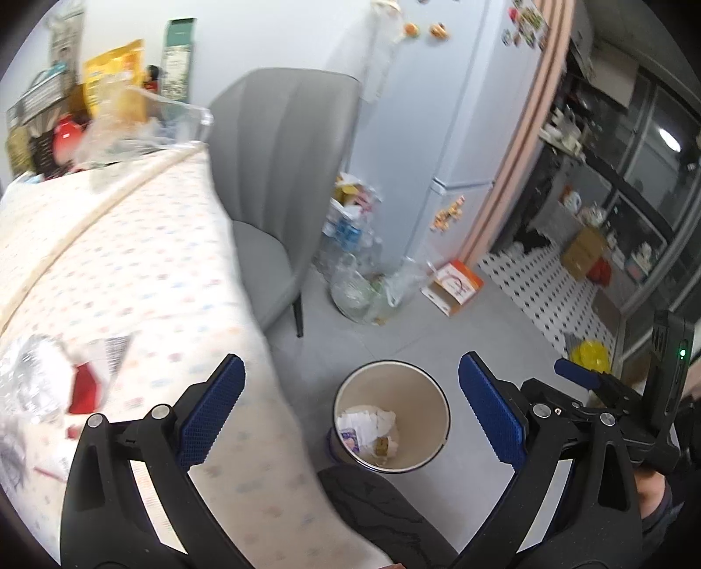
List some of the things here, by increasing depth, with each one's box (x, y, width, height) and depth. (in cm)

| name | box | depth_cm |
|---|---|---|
| white trash bin | [329, 360, 121, 114] | 56.6 |
| gray chair | [209, 68, 151, 269] | 60.0 |
| white refrigerator | [348, 0, 197, 263] | 75.6 |
| orange cardboard box | [421, 260, 63, 56] | 121.4 |

